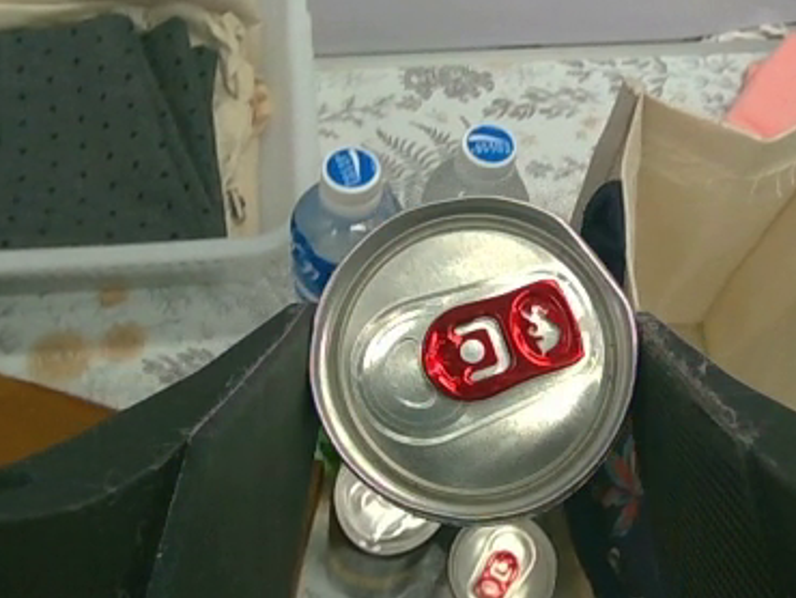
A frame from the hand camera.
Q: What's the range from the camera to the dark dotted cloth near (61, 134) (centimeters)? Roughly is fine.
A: about 57 centimeters
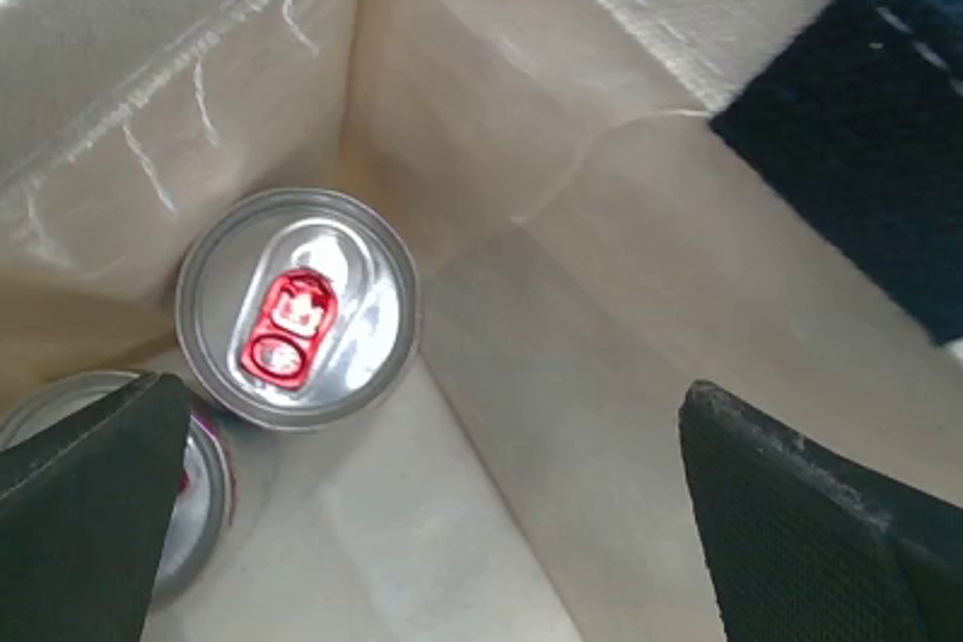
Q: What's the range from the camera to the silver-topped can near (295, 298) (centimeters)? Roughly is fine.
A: about 20 centimeters
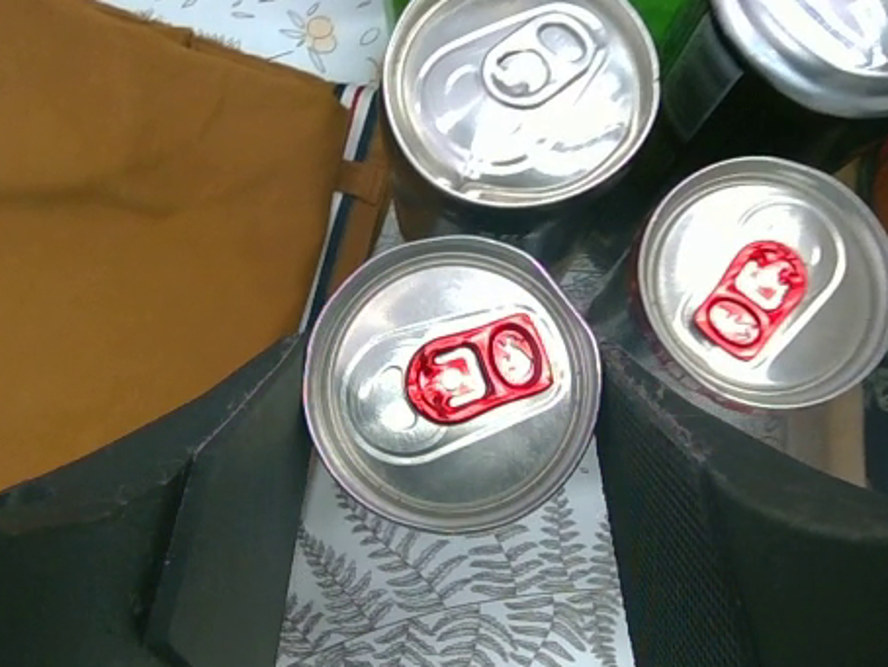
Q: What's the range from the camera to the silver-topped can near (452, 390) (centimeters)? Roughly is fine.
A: about 13 centimeters
